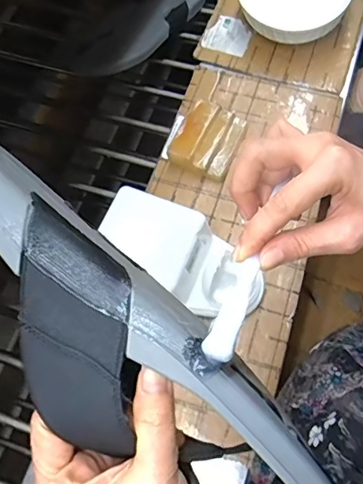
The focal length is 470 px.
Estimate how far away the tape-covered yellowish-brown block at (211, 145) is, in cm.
66.0
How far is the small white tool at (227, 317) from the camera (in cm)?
24.7
